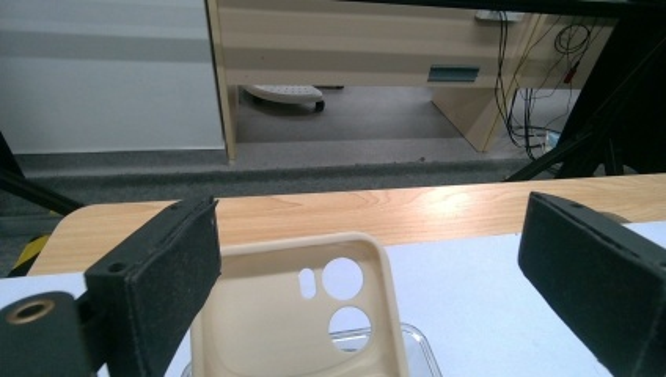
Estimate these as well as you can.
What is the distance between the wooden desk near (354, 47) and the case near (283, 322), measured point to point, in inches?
49.0 in

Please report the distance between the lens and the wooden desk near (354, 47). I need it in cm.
124.6 cm

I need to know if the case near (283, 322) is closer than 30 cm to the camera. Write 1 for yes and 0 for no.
1

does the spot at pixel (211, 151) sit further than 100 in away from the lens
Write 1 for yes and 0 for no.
0

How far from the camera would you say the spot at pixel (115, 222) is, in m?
0.309 m

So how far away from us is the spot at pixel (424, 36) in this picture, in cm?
125.4 cm

